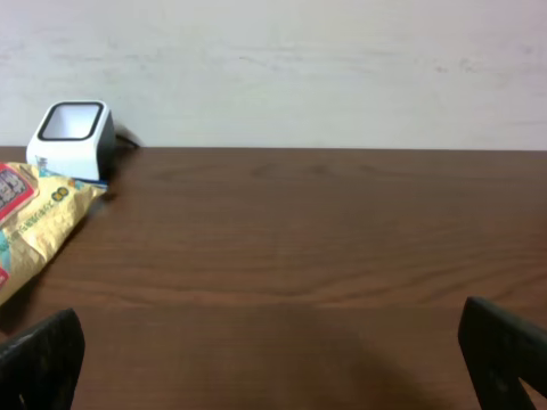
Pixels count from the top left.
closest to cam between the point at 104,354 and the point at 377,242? the point at 104,354
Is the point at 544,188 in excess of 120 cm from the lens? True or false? false
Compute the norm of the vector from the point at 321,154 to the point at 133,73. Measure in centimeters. about 30.4 cm
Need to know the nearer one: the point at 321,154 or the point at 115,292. the point at 115,292
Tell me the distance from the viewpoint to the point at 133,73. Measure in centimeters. about 52.8 cm
